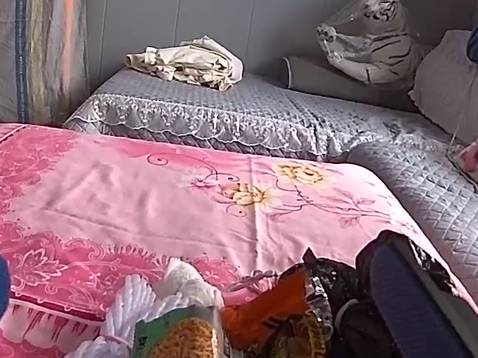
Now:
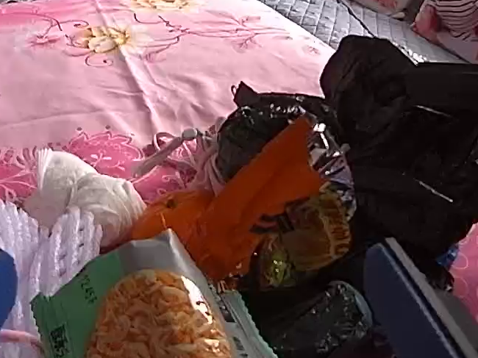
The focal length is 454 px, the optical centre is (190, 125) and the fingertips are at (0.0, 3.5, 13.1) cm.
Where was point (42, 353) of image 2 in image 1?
[129, 352]
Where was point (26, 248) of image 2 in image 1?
[144, 305]
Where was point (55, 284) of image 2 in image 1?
[152, 320]
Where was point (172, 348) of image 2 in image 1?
[191, 351]
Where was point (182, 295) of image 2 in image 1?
[207, 332]
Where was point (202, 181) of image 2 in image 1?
[256, 297]
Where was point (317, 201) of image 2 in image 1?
[307, 321]
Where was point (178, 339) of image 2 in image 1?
[195, 348]
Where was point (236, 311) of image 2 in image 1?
[234, 357]
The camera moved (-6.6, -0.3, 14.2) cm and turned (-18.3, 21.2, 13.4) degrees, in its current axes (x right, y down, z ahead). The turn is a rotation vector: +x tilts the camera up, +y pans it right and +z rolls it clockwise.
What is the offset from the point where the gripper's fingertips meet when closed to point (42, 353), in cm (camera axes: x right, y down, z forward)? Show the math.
Match in image 1: (129, 352)
Lens distortion: too large to triangulate
Depth by eye ≈ 14.8 cm
Right of the camera ≈ -5.6 cm
Down from the camera ≈ 8.6 cm
From the fingertips = (right, down, depth) − fingertips = (-5.6, 8.6, 14.8) − (0.0, 3.5, 13.1) = (-5.6, 5.1, 1.7) cm
If I closed now, would that point be between the fingertips? no
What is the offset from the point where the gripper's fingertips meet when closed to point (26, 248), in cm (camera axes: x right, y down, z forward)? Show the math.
Match in image 1: (144, 305)
Lens distortion: too large to triangulate
Depth by eye ≈ 19.3 cm
Right of the camera ≈ -7.5 cm
Down from the camera ≈ 5.6 cm
From the fingertips = (right, down, depth) − fingertips = (-7.5, 5.6, 19.3) − (0.0, 3.5, 13.1) = (-7.5, 2.1, 6.2) cm
If I closed now, would that point be between the fingertips? no
